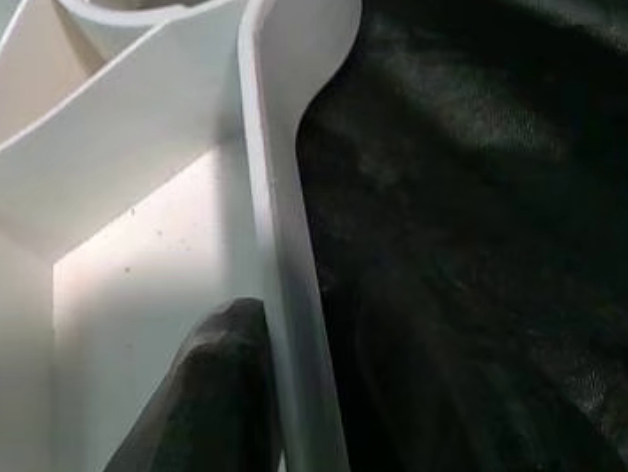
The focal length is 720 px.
Question: From where this photo was taken, how far away is the spot at pixel (73, 140)?
Answer: 13.7 cm

Question: Which is closest to the camera between the spot at pixel (94, 299) and the spot at pixel (269, 73)?
Answer: the spot at pixel (269, 73)

Question: Tell me the distance between the camera and the spot at pixel (575, 7).
Answer: 14.2 cm

Question: Identify whichever of the spot at pixel (48, 145) and the spot at pixel (335, 423) lies farther from the camera.
Answer: the spot at pixel (48, 145)

Question: how far away is the spot at pixel (308, 433) from the camera in this shot
Answer: 8.4 cm

